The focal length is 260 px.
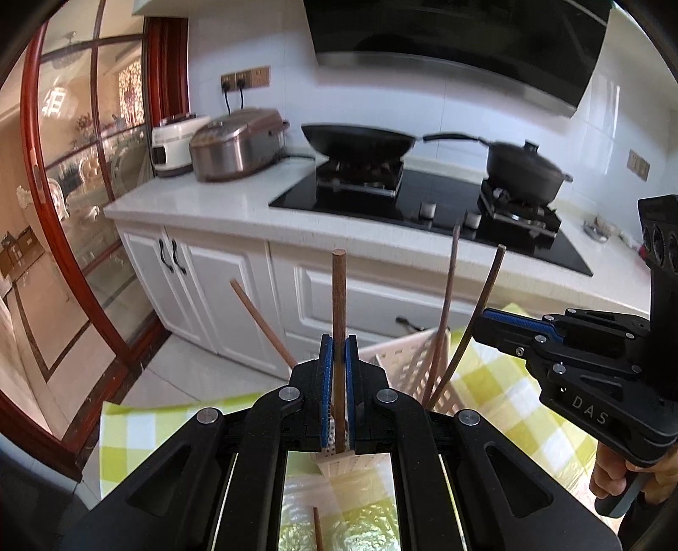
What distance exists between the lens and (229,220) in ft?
1.71

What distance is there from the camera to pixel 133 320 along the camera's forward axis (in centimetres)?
108.0

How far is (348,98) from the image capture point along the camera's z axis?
791mm

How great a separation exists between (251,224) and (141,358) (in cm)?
117.5

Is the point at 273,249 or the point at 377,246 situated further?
the point at 273,249

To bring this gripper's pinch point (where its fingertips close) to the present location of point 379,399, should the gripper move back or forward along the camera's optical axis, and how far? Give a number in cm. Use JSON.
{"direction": "back", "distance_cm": 5.5}

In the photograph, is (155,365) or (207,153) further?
(155,365)

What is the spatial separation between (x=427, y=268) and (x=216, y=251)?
525 millimetres

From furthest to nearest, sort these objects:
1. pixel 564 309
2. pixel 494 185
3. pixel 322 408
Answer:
pixel 494 185, pixel 564 309, pixel 322 408

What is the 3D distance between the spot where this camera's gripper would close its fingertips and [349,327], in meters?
0.54

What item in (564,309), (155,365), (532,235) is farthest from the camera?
(155,365)

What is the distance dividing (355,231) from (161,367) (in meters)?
1.23

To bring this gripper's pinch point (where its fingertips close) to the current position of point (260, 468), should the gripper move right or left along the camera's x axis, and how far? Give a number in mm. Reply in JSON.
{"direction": "left", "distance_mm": 19}

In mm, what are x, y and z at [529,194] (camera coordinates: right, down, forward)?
(464, -211, 496)

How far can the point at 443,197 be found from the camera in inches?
25.15

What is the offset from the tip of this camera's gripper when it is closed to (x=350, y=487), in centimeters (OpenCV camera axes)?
(1.1, 20.1, 9.8)

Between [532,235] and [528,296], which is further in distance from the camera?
[532,235]

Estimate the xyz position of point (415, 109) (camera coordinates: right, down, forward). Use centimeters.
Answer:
(26.1, -60.4, 75.3)

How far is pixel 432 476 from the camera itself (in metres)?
0.05

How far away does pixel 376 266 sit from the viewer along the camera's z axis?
51.0 centimetres

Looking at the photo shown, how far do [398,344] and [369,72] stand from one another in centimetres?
93.4

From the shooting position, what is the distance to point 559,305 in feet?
1.36

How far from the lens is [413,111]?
76.0 centimetres

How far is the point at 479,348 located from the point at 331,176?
528 millimetres

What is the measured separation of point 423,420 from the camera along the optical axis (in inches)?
2.58

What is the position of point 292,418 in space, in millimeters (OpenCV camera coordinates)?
(-15, 43, 72)

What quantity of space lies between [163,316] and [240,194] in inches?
32.05
